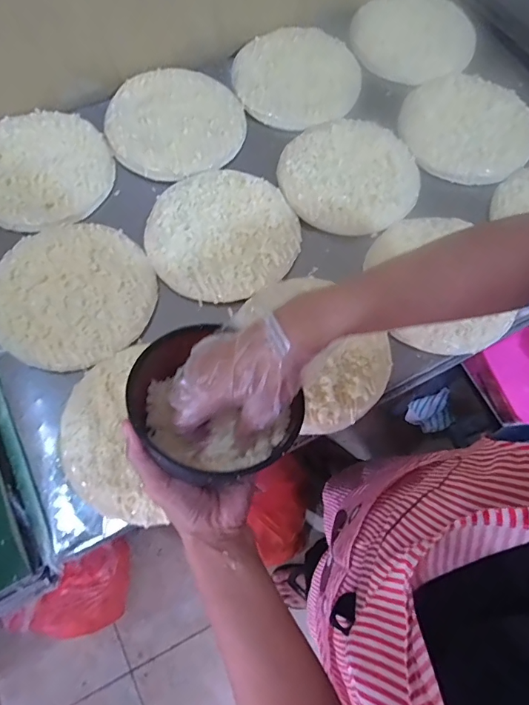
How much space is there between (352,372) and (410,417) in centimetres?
59.9

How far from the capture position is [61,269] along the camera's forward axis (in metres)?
0.564

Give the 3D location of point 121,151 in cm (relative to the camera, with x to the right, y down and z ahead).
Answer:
(-21.0, -29.4, 64.9)

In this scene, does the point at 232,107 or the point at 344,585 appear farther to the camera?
the point at 232,107

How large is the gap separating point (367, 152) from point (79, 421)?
54.1cm

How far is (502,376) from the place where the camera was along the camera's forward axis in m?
0.726

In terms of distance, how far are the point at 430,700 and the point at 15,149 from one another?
74.6 centimetres

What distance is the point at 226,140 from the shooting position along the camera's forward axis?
662mm

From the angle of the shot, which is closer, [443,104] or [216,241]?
[216,241]

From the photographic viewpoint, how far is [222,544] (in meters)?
0.364

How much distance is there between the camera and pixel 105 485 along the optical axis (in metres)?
0.476

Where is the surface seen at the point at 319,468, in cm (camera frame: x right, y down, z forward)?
(15.4, 32.3, 123.6)

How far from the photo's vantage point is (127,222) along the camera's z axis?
64.3 centimetres

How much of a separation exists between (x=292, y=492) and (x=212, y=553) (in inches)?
28.64

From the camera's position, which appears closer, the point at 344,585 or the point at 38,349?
the point at 344,585

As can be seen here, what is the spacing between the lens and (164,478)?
36.2cm

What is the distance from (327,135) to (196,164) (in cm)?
19.9

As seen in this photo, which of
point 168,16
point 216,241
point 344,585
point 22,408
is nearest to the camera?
point 344,585

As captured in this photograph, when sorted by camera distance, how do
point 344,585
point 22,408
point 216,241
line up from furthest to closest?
point 216,241 → point 22,408 → point 344,585

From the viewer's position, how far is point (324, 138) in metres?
0.660

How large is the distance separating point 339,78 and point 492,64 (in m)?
0.274

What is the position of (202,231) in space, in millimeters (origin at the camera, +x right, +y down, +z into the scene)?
(-83, -163, 596)

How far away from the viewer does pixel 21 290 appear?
0.553 m
